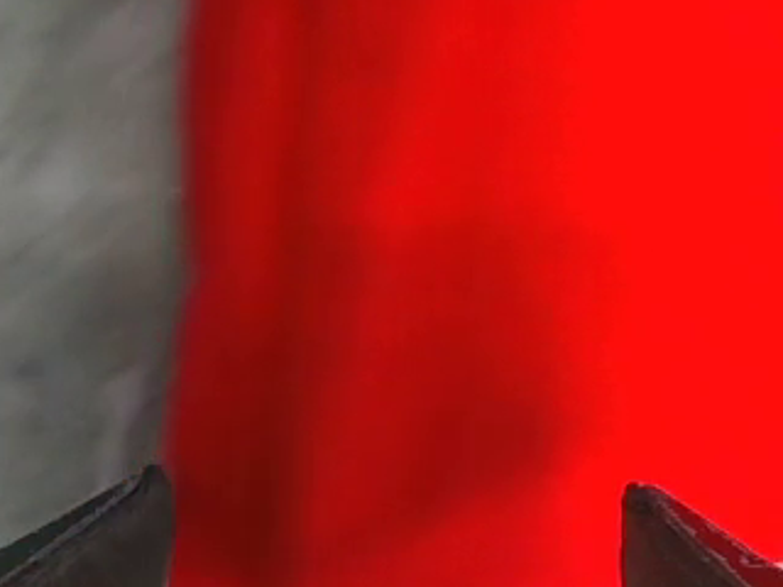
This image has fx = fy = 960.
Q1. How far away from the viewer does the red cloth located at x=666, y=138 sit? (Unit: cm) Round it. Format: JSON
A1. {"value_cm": 19}

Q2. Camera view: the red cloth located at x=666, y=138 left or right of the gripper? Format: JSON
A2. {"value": "right"}

